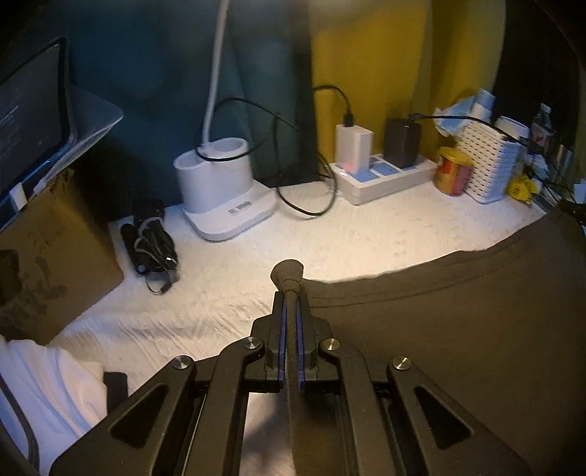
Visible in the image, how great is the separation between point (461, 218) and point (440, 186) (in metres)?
0.069

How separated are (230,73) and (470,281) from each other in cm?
31.0

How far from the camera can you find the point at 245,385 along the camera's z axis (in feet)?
0.204

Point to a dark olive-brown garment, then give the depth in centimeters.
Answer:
(458, 322), 12.9 centimeters

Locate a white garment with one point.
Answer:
(40, 388)

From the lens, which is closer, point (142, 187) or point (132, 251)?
point (132, 251)

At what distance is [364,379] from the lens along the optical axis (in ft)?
0.185

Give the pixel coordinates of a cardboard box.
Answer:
(48, 256)

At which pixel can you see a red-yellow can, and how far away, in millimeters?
[454,170], 254 millimeters

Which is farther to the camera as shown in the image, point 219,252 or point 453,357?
point 219,252

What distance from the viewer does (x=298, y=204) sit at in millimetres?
271

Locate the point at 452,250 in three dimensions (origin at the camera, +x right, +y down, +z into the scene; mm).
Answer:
(181, 9, 206)

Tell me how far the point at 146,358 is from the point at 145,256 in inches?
3.83

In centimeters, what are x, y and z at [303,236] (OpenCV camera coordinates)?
(1.3, -0.6, 23.1)

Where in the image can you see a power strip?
(381, 172)

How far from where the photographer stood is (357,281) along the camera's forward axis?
188mm

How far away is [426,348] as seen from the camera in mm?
126

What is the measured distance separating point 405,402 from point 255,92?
0.919 ft

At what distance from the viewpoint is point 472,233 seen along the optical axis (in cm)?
22.1

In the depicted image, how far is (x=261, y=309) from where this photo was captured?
17.1cm

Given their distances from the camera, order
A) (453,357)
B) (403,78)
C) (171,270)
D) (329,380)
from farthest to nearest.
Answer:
(403,78) → (171,270) → (453,357) → (329,380)

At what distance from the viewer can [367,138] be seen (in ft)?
0.784
